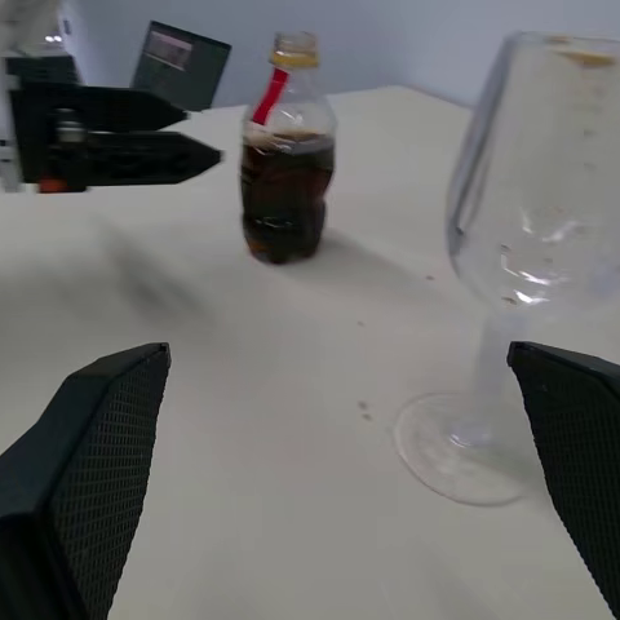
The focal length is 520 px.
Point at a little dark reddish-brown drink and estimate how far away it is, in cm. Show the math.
Pixel: (287, 168)
Opposite edges: (243, 198), (323, 198)
Span in pixels = 323 - 243 = 80 px
Actual span: about 5.7 cm
Distance = focal length * actual span / span in pixels = 520 * 5.7 / 80 = 37.0 cm
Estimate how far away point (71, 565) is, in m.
0.061
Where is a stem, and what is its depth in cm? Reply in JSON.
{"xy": [470, 432], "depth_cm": 26.7}
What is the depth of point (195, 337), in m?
0.320
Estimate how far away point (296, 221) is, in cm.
36.5
